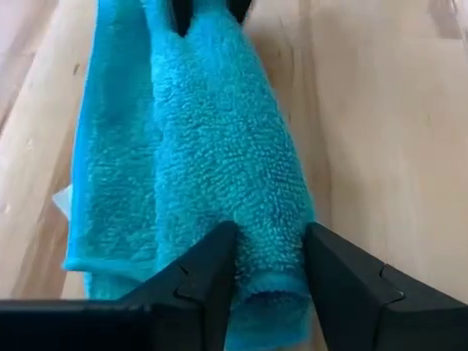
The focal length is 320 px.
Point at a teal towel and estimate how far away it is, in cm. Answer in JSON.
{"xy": [187, 165], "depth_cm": 10.9}
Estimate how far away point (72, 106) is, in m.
0.132
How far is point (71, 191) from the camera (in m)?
0.118
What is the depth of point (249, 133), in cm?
11.2
